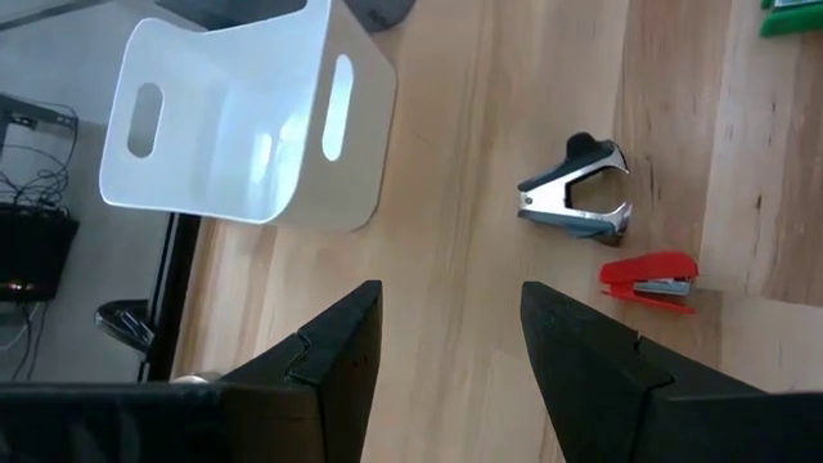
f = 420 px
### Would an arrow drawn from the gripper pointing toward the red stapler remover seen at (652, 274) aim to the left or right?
Right

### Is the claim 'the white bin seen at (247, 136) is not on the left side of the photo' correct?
No

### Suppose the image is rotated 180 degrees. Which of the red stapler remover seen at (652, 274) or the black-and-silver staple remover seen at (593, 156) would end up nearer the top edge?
The red stapler remover

